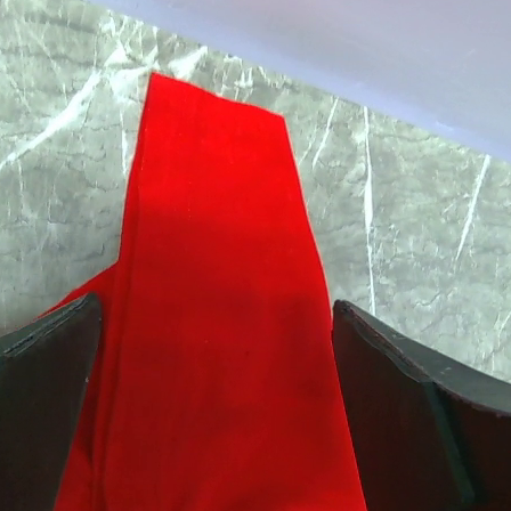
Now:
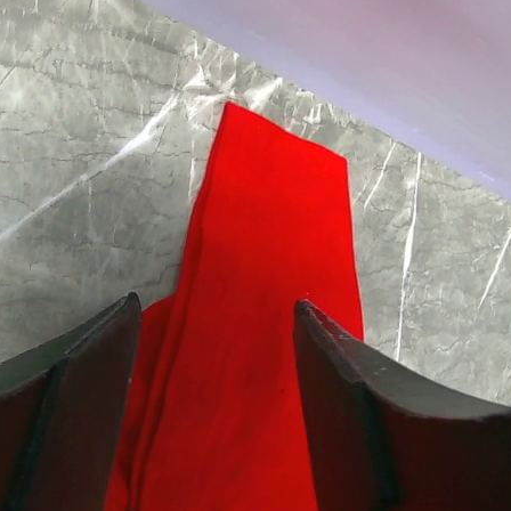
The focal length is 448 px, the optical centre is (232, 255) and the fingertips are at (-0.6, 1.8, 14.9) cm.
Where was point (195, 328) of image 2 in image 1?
[145, 296]
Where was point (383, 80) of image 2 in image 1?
[306, 34]
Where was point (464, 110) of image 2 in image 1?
[394, 53]
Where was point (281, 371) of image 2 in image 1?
[244, 335]
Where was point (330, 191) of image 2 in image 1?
[272, 150]
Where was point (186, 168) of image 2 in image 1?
[117, 140]
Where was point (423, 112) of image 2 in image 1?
[356, 63]
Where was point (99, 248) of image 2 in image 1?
[36, 224]
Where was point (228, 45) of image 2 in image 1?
[146, 20]
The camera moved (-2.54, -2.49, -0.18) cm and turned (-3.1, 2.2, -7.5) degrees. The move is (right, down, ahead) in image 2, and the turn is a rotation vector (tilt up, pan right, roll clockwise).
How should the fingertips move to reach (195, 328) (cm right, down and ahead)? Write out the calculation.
Same point in image 1: (145, 296)
Lens distortion: small
Without the rotation = (145, 296) rotated by (3.1, -2.2, 7.5) degrees = (124, 259)
Parallax in x = 124 - 195 = -71 px
Pixels from centre = 124 - 232 = -108 px
Depth = (focal length * move right - pixels from centre * move ahead) / parallax = (448 * (-2.54) - (-108) * (-0.18)) / (-71) = (-1137.92 - 19.44) / (-71) = -1157.36 / (-71) = 16.3 cm
Right of the camera = (x - centre x) * depth / focal length = (195 - 232) * 16.3 / 448 = -1.3 cm
Down from the camera = (y - centre y) * depth / focal length = (328 - 255) * 16.3 / 448 = 2.7 cm
From the fingertips = (right, down, depth) - fingertips = (-1.3, 2.7, 16.3) - (-0.6, 1.8, 14.9) = (-0.7, 0.9, 1.4) cm
Is that point where the fingertips would close? maybe
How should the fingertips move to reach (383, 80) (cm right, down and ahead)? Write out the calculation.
Same point in image 1: (306, 34)
Lens distortion: small
Without the rotation = (306, 34) rotated by (3.1, -2.2, 7.5) degrees = (321, 16)
Parallax in y = 16 - 80 = -64 px
Pixels from centre = 16 - 255 = -239 px
Depth = (focal length * move down - pixels from centre * move ahead) / parallax = (448 * (-2.49) - (-239) * (-0.18)) / (-64) = (-1115.52 - 43.02) / (-64) = -1158.54 / (-64) = 18.1 cm
Right of the camera = (x - centre x) * depth / focal length = (383 - 232) * 18.1 / 448 = 6.1 cm
Down from the camera = (y - centre y) * depth / focal length = (80 - 255) * 18.1 / 448 = -7.1 cm
From the fingertips = (right, down, depth) - fingertips = (6.1, -7.1, 18.1) - (-0.6, 1.8, 14.9) = (6.7, -8.9, 3.2) cm
Is that point where the fingertips would close? no
